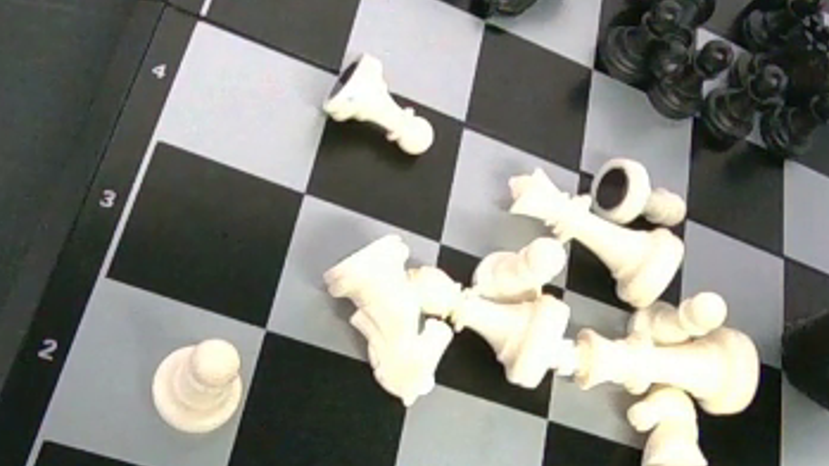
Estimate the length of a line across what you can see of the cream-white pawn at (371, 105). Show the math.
Real size: about 2.4 cm
Opposite edges: (340, 74), (419, 153)
Apparent size = sqrt((419 - 340)^2 + (153 - 74)^2) = 112 px
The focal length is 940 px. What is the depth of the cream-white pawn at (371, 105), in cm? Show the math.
Depth = focal length * real size / apparent size = 940 * 2.4 / 112 = 20.1 cm
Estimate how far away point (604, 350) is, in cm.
19.7
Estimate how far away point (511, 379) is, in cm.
19.0
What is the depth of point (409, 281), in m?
0.186
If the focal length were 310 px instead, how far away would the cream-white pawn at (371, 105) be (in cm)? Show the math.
Depth = focal length * real size / apparent size = 310 * 2.4 / 112 = 6.6 cm
